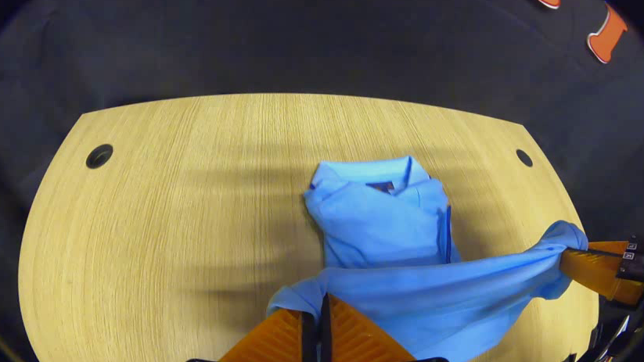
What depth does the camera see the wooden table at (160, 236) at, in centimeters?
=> 25.8 cm
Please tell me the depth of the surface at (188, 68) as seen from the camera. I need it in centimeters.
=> 33.3 cm
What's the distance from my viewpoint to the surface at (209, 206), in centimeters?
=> 29.2 cm
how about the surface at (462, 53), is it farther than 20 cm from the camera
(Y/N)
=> Y
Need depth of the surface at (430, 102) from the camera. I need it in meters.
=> 0.474 m
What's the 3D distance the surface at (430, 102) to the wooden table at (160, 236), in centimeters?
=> 55.2 cm
